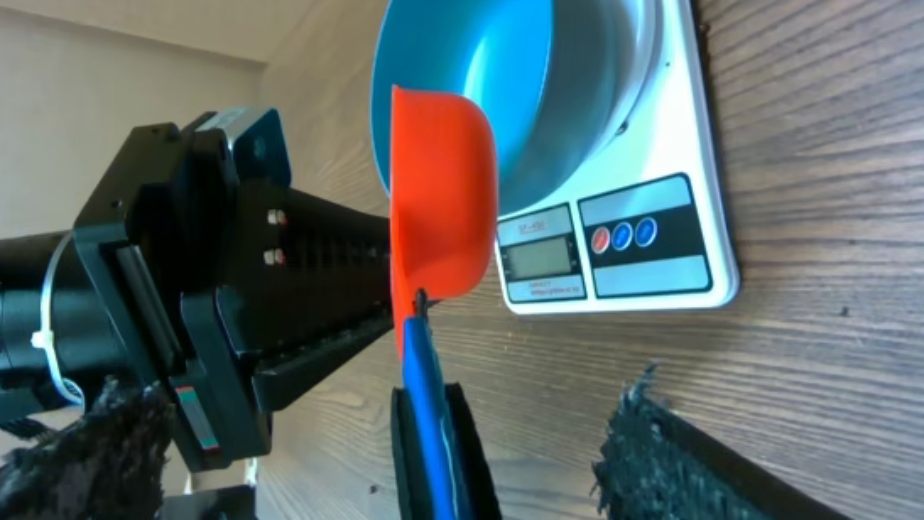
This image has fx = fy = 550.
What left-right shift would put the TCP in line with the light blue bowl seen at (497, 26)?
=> 6 cm right
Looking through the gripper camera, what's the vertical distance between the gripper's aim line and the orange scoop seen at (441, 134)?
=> 3 cm up
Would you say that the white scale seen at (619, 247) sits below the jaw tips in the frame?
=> no
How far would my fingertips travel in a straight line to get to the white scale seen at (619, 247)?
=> about 23 cm
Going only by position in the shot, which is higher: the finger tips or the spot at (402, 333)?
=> the spot at (402, 333)
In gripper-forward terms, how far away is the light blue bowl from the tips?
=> about 29 cm
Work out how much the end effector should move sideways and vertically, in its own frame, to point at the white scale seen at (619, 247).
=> 12 cm right, then 6 cm down
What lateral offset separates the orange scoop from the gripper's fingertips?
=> 1 cm right
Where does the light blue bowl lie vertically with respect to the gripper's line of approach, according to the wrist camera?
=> 4 cm up
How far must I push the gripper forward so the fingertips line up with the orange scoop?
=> about 6 cm
